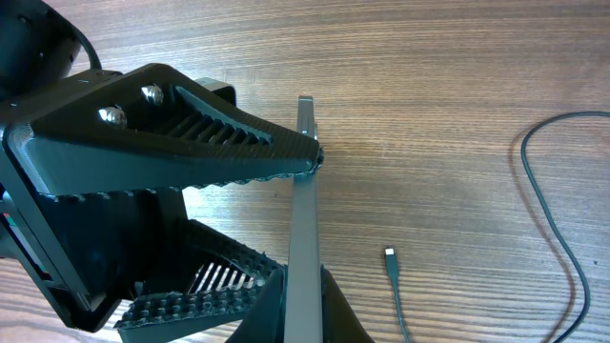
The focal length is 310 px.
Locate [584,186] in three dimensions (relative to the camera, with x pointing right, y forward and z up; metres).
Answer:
(0.288, 0.311, -0.016)

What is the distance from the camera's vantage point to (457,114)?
0.34 m

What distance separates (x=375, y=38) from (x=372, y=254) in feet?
0.81

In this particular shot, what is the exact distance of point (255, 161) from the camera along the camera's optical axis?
0.10 m

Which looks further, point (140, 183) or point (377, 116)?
point (377, 116)

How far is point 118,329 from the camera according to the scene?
127 mm

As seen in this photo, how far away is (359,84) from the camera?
1.165 ft

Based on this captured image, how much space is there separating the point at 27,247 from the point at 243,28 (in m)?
0.34

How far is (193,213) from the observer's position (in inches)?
14.50

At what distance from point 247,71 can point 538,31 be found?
0.33m

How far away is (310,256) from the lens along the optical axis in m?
0.08

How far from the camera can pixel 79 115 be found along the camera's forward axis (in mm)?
88

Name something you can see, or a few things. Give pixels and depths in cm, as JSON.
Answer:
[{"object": "charger", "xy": [390, 256], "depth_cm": 32.8}, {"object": "table", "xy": [457, 114], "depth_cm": 33.6}]

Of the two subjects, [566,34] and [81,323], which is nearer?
[81,323]

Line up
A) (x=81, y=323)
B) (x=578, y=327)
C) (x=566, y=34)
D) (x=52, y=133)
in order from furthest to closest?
1. (x=566, y=34)
2. (x=578, y=327)
3. (x=81, y=323)
4. (x=52, y=133)

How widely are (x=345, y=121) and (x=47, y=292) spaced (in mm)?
296

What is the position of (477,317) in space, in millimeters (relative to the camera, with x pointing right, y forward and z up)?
(180, 315, -151)

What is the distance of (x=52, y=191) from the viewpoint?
0.289ft
